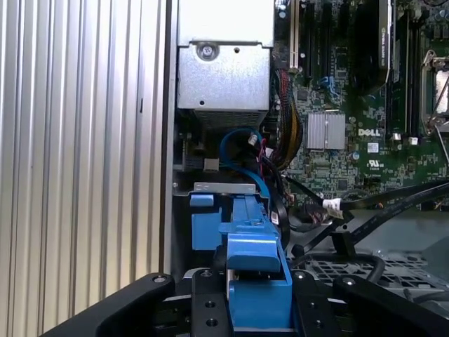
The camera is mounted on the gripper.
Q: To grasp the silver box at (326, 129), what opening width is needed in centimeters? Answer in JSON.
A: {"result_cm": 4.2}
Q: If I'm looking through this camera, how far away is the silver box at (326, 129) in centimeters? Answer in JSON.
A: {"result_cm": 32.3}
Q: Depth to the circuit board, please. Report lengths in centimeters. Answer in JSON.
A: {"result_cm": 32.9}
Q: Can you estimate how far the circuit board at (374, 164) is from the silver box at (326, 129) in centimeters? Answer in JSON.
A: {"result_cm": 7.3}
